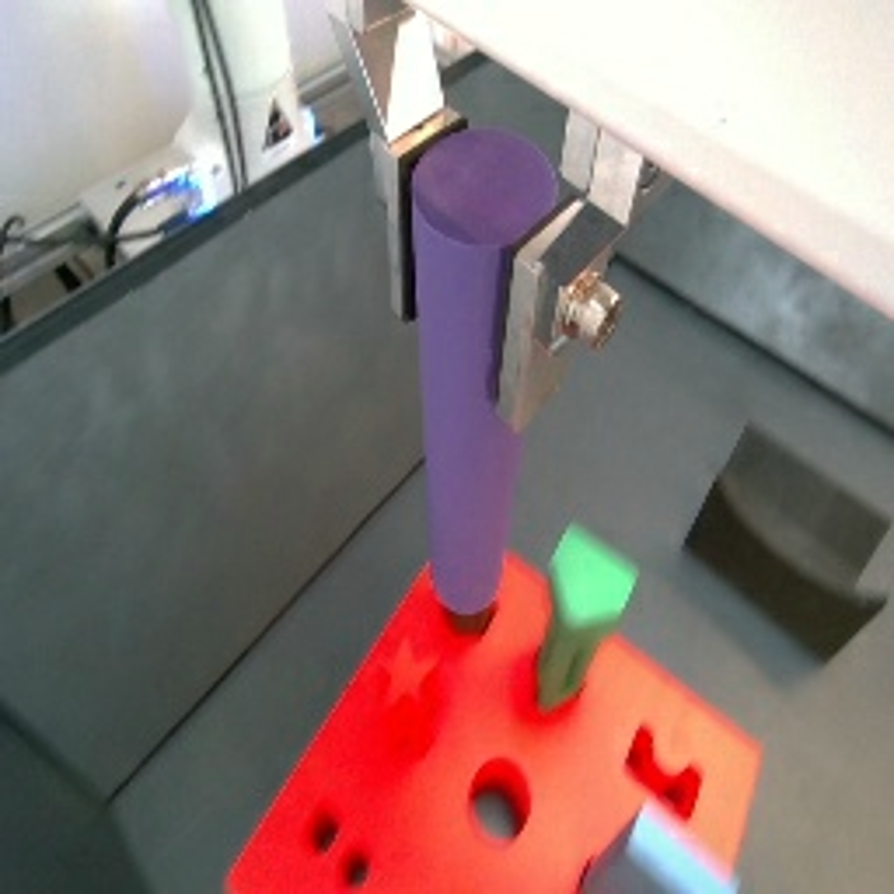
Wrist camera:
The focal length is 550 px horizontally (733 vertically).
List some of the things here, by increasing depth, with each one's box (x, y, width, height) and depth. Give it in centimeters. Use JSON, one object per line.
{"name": "green peg", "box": [538, 524, 101, 188], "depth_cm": 27.9}
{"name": "red board with holes", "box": [227, 559, 534, 335], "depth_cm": 33.4}
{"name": "black curved block", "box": [688, 426, 203, 231], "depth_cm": 46.4}

